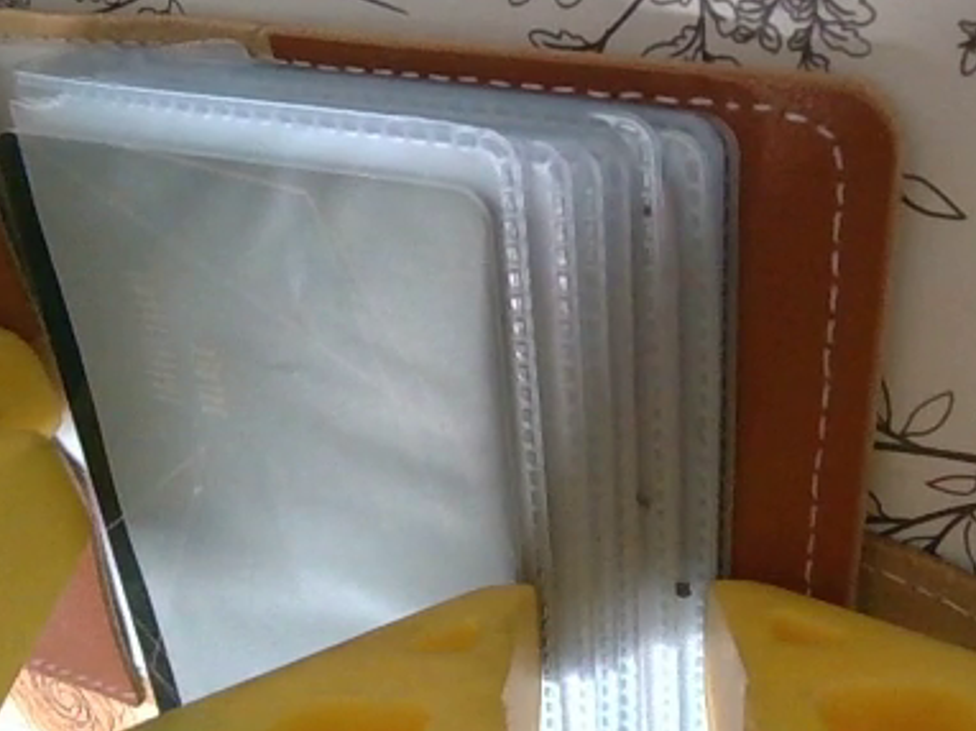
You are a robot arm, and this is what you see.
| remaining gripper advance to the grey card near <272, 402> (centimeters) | 1.0 |
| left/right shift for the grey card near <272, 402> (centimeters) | 3.3 left |
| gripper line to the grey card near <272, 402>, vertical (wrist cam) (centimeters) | 1.9 up |
